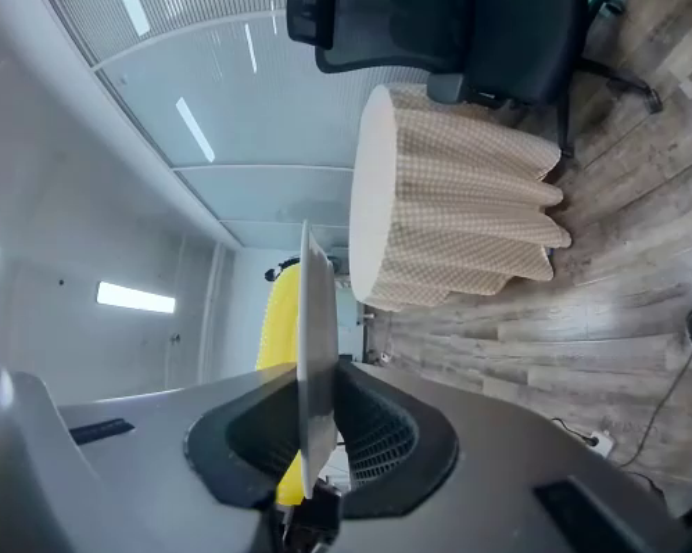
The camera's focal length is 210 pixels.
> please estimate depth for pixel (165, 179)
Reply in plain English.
The scene depth at pixel (165, 179) is 1.52m.
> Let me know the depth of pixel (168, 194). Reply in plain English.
Looking through the camera, pixel (168, 194) is about 1.76m away.
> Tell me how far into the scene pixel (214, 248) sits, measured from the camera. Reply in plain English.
From the lens, pixel (214, 248) is about 3.21m away.
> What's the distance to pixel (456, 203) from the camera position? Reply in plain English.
Pixel (456, 203) lies at roughly 0.54m from the camera.
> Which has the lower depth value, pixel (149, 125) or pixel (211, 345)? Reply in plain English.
Of pixel (149, 125) and pixel (211, 345), nearest the camera position is pixel (149, 125).
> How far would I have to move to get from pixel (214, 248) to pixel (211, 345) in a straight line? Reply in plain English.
Going straight from pixel (214, 248) to pixel (211, 345) covers 1.66m.
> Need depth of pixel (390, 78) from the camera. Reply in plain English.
The depth of pixel (390, 78) is 0.82m.
